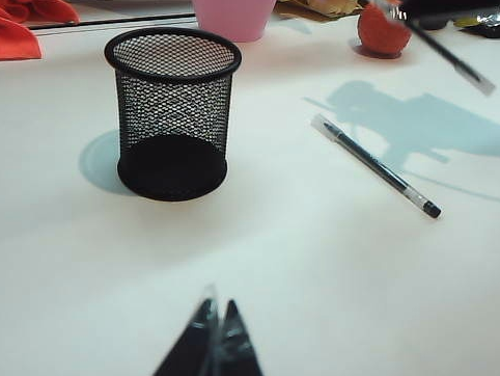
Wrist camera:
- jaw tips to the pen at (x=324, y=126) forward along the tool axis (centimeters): 33
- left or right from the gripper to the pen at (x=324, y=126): right
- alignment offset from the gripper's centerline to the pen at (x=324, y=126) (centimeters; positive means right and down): 6, 13
